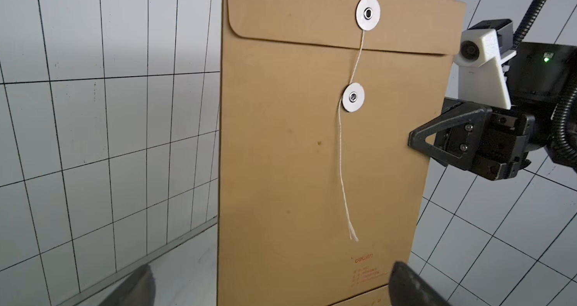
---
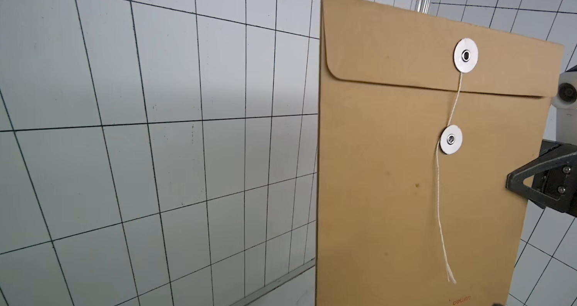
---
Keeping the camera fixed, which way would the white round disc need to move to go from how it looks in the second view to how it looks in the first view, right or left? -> left
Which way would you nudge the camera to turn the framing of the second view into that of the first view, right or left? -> right
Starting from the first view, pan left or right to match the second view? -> left
